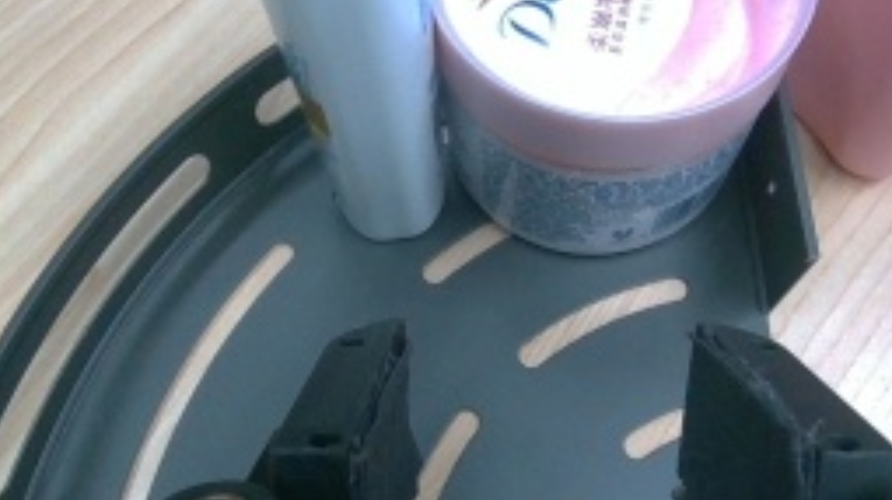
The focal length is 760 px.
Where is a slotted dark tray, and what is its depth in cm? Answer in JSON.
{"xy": [225, 190], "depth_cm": 24.3}
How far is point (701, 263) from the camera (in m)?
0.23
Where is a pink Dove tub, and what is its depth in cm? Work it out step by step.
Location: (617, 40)
Endpoints: (446, 97), (767, 97)
Apparent size = 767 − 446 = 321 px
Real size ≈ 7.9 cm
Distance from the camera = focal length × real size ÷ apparent size = 760 × 7.9 ÷ 321 = 18.7 cm
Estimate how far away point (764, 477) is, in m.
0.08
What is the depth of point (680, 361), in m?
0.23
